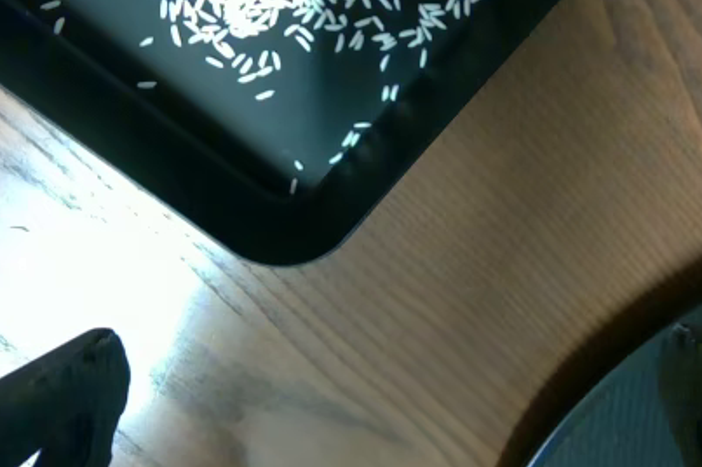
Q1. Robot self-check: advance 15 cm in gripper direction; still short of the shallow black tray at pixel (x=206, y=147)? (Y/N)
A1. N

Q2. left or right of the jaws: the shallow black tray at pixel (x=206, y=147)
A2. left

